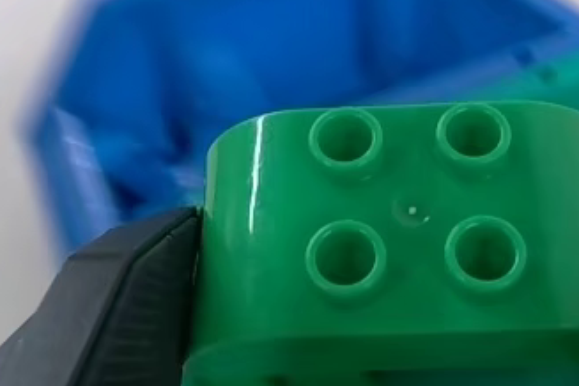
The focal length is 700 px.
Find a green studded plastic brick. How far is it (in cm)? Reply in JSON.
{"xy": [436, 234], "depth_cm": 8.5}
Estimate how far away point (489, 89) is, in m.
0.195
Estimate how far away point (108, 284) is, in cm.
7.1
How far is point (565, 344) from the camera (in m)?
0.085
